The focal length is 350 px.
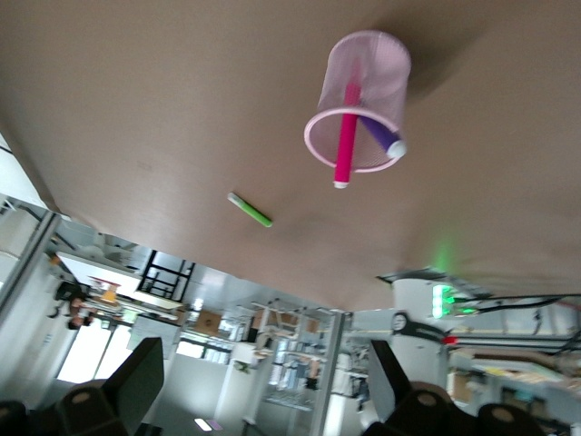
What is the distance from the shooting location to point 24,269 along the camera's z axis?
3.668ft

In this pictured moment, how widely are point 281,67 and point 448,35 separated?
0.546 feet

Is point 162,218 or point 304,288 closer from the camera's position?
point 162,218

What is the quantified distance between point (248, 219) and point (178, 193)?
16.3 centimetres

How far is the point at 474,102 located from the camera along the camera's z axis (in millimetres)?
359

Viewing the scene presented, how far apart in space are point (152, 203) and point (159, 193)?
0.090 metres

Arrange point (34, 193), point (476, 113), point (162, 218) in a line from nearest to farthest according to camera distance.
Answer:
point (476, 113) → point (162, 218) → point (34, 193)

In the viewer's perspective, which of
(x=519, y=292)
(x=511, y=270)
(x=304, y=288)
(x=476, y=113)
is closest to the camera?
(x=476, y=113)

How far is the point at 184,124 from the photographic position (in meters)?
0.526

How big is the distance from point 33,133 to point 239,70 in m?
0.528

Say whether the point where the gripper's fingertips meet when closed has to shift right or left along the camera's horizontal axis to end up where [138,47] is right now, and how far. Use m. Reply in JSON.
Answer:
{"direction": "left", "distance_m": 0.169}

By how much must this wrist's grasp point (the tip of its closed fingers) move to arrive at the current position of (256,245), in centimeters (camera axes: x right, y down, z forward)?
(-8.8, 1.2, 79.9)

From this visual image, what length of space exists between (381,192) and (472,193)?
13.1cm

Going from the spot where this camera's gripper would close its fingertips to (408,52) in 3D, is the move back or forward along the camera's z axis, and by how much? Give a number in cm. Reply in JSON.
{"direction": "forward", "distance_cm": 16.3}

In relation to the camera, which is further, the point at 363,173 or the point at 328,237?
the point at 328,237

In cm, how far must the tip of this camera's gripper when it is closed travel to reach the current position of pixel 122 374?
6.6

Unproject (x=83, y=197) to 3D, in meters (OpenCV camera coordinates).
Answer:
(-0.581, -0.061, 0.966)

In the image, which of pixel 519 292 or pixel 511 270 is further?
pixel 519 292

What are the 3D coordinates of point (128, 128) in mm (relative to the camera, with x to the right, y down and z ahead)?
(-270, -150, 575)

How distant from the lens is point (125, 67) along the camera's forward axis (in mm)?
442

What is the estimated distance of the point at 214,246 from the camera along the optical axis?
1071 millimetres

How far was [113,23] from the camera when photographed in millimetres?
382

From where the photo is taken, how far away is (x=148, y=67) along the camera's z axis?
431 mm

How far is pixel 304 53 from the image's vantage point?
35.7 centimetres

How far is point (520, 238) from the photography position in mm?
582

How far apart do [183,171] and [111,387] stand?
1.938ft

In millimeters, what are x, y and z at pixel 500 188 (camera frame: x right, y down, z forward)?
(284, -42, 476)
